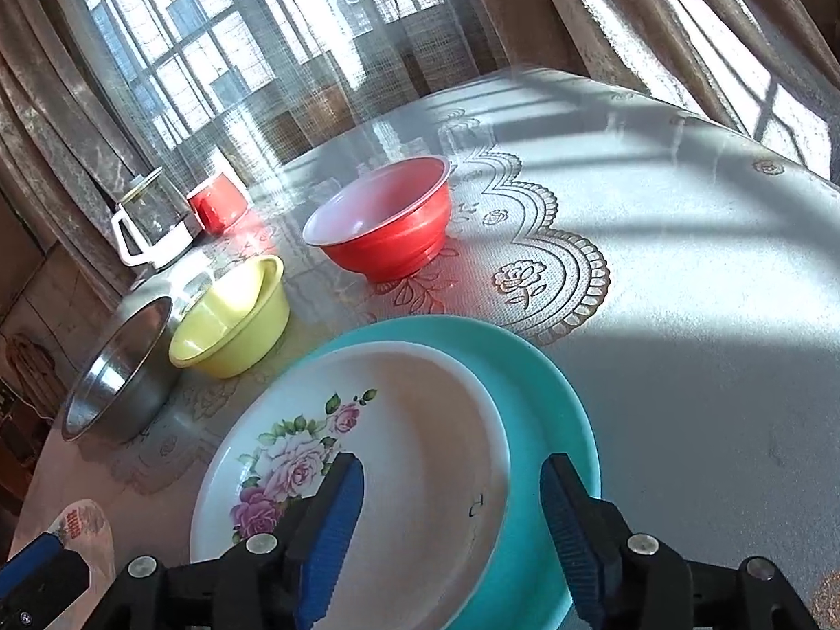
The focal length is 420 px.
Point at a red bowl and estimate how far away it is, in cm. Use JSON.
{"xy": [382, 227], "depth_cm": 24.3}
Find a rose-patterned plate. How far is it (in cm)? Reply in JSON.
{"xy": [424, 428], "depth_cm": 17.6}
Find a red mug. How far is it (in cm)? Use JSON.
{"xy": [218, 202], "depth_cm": 58.1}
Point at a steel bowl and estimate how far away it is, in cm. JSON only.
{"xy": [118, 413], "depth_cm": 26.2}
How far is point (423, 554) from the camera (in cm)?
14.5
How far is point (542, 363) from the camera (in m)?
0.178
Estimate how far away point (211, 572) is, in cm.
6.8
